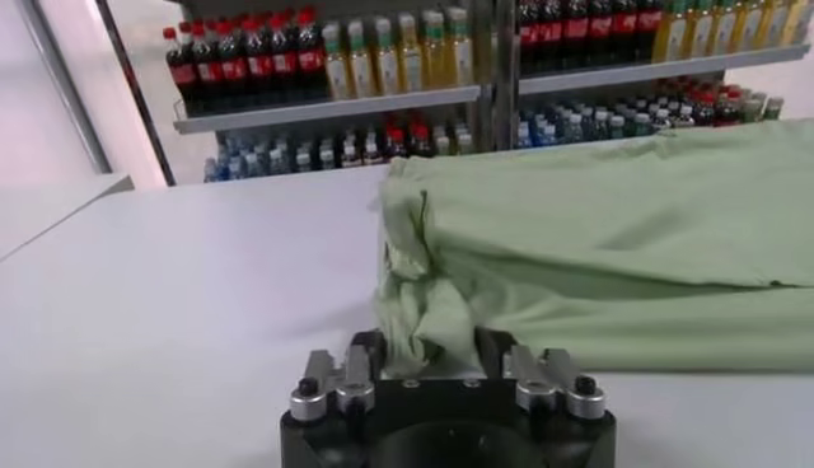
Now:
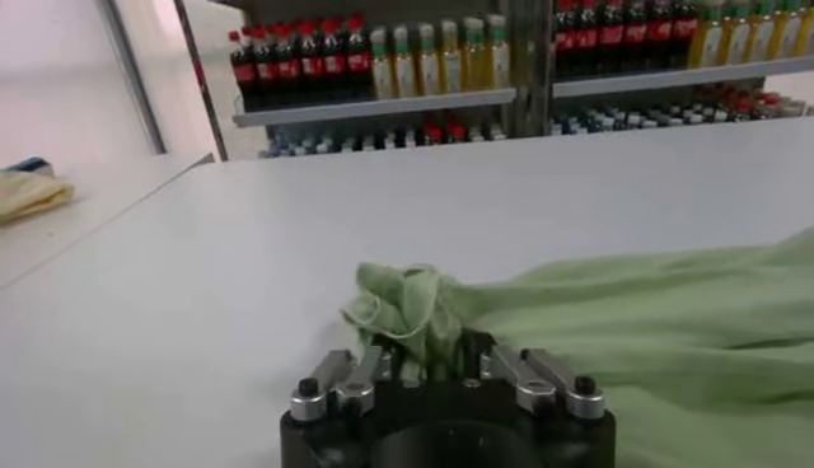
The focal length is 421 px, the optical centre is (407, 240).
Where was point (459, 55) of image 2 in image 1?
[419, 51]
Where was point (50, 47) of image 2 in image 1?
out of view
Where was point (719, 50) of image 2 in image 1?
[683, 43]
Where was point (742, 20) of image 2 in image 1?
[705, 12]
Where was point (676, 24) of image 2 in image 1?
[640, 17]
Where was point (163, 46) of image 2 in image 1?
[96, 44]
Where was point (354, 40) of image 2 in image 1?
[304, 36]
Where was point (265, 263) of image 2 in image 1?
[153, 354]
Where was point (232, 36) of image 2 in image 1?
[167, 33]
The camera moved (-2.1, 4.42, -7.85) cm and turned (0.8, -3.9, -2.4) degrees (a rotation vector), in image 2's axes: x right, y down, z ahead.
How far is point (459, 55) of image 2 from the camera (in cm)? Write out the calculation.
Same point in image 1: (419, 51)
Lens distortion: small
With the camera's turn undone = (419, 51) rotated by (-0.8, 3.9, 2.4) degrees = (455, 58)
Shift in x = 455 - 459 = -4 px, too small to triangulate
Depth: about 125.1 cm
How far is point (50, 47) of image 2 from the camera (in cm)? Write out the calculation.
Same point in image 1: out of view, so can't triangulate
Depth: about 182.6 cm
